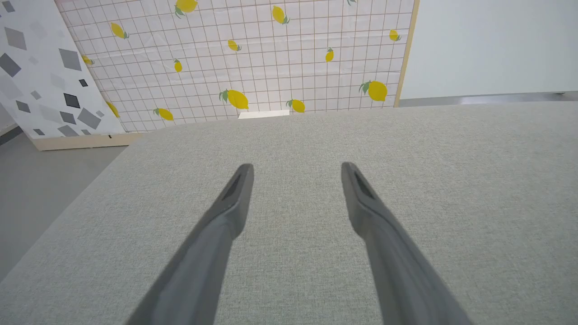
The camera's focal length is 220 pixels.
The depth of the spot at pixel (x=183, y=47) is 83.5cm.
From the viewpoint of this photo, the spot at pixel (x=517, y=299) is 16.2cm away.
Going straight from the spot at pixel (x=494, y=211) to the spot at pixel (x=517, y=299) covers 8.8cm.
Relative to the camera, the spot at pixel (x=513, y=130) sits at a depth of 34.1cm.
The estimated depth of the spot at pixel (x=494, y=211) from the camera is 22.1cm.
The distance from the camera to the spot at pixel (x=117, y=185) comes out to 32.5cm.
Of the spot at pixel (x=162, y=135) and the spot at pixel (x=104, y=224), the more distant from the viewpoint is the spot at pixel (x=162, y=135).
